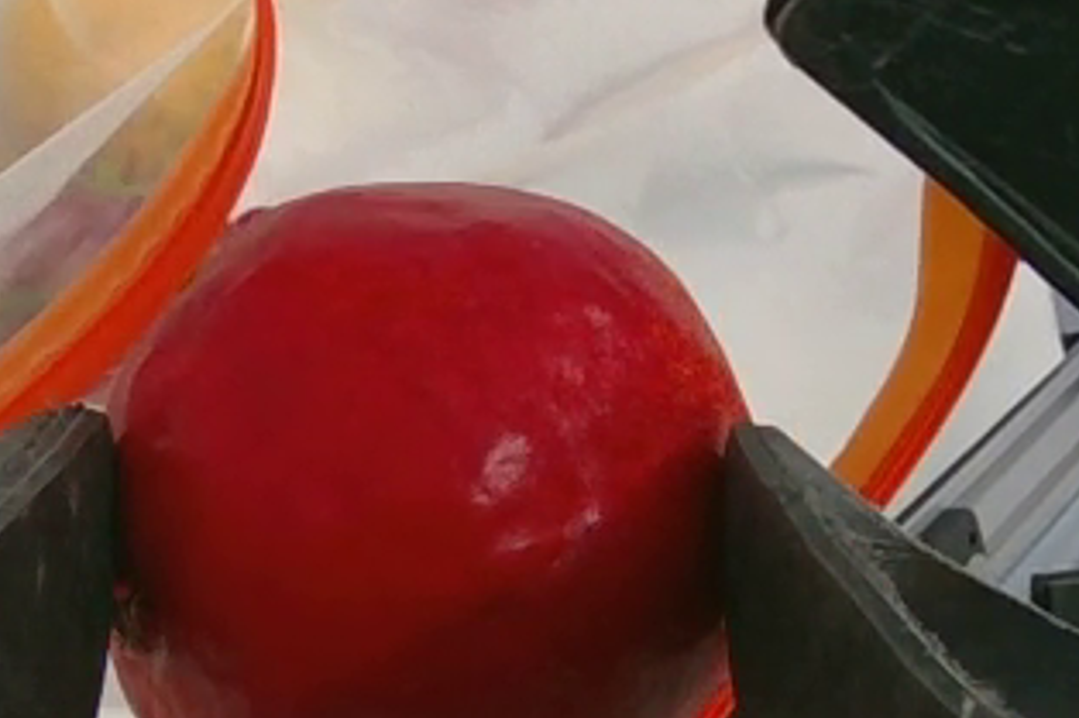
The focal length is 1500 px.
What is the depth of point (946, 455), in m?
0.687
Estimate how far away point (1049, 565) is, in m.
0.734
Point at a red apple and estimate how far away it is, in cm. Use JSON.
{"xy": [427, 410], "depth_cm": 12.7}
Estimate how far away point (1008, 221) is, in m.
0.166
